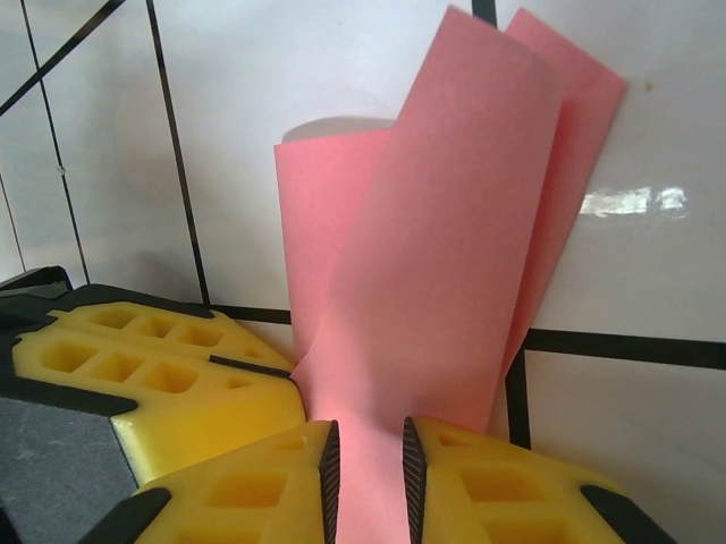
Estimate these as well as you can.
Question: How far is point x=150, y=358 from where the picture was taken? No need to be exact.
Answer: 4 in

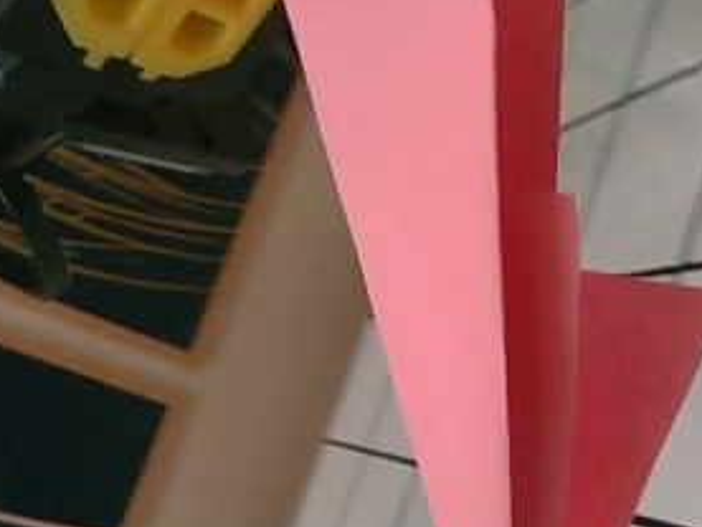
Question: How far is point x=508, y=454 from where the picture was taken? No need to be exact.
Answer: 6 in

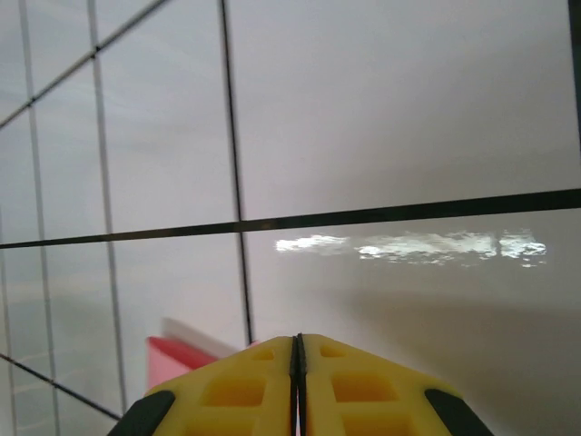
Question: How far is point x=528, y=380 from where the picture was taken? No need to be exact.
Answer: 3 in

